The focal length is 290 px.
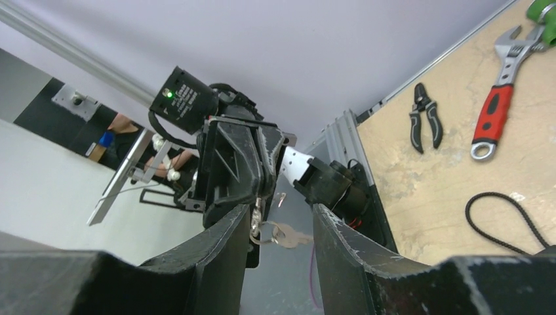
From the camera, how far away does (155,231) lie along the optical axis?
2731 millimetres

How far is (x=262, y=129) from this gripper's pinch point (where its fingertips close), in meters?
0.094

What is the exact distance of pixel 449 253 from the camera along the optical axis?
39.8cm

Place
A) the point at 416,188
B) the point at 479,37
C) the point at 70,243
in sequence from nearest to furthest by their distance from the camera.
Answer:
the point at 416,188 → the point at 479,37 → the point at 70,243

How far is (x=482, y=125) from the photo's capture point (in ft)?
1.426

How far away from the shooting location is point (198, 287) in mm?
61

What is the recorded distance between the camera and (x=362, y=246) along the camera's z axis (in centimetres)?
8.7

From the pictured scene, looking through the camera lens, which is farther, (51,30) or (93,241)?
(93,241)

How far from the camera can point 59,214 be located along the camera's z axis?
7.383ft

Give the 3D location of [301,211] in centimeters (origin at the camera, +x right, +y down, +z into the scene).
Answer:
(4.4, 12.3, 69.8)

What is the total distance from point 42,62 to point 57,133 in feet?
0.983

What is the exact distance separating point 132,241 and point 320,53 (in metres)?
2.551

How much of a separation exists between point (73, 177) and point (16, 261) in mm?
3042

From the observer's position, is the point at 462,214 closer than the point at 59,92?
Yes

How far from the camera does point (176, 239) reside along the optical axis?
9.363 feet

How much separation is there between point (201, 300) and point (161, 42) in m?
0.678

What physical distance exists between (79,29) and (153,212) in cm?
251.5

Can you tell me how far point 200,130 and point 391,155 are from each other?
1.343 ft

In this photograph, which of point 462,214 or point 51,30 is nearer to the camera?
point 462,214

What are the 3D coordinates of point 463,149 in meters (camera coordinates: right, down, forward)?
(0.292, -0.019, 0.457)

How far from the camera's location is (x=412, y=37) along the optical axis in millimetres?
623

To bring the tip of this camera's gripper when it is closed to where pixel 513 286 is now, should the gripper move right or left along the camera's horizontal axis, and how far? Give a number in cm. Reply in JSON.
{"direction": "right", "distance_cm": 2.7}

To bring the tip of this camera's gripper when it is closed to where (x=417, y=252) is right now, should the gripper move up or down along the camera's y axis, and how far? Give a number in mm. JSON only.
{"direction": "down", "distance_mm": 113}

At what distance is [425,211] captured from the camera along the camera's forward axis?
0.457m

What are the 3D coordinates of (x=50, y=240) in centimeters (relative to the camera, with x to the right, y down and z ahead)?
(-175.4, 59.4, 211.4)

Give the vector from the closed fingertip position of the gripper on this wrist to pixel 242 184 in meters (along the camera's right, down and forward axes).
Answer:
(-0.025, -0.011, 0.040)

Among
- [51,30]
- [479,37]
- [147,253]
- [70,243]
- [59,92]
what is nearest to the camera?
[479,37]
